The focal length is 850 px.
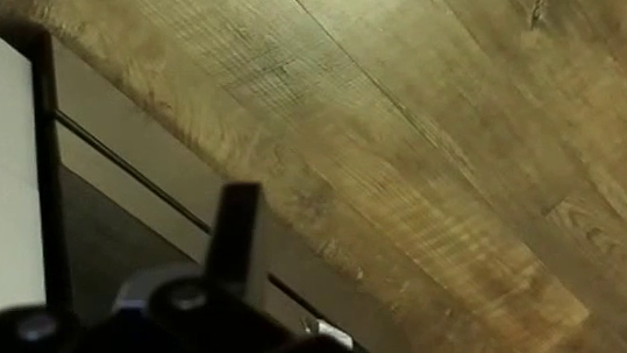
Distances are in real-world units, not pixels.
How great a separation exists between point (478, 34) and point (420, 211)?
29.1 centimetres

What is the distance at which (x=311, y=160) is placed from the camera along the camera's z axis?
1216 millimetres

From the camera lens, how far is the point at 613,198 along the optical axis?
1.442 m

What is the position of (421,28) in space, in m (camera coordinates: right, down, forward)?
(0.151, -0.206, 1.173)

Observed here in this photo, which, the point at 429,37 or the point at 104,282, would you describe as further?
the point at 429,37

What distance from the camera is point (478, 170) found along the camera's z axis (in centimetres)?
132.0

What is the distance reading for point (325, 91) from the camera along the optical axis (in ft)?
3.853

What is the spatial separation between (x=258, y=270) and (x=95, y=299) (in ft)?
1.564

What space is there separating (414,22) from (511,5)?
0.489 ft

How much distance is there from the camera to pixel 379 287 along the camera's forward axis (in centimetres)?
136.6

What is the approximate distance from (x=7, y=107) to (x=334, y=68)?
502mm

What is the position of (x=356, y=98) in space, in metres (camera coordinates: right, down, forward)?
(0.061, -0.110, 1.193)

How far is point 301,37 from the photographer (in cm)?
112.6

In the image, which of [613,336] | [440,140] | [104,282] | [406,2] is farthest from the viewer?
[613,336]

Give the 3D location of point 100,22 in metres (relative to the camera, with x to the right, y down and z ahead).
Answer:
(-0.257, -0.187, 1.036)

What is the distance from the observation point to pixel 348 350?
0.097 meters

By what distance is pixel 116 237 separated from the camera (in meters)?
0.711

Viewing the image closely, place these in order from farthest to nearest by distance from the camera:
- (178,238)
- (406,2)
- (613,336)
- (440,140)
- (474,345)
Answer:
(613,336) → (474,345) → (440,140) → (406,2) → (178,238)

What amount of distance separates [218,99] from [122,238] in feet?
1.452

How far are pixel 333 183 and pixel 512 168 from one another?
0.302 meters

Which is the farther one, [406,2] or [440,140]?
[440,140]

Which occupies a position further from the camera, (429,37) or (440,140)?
(440,140)

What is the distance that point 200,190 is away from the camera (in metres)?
1.028
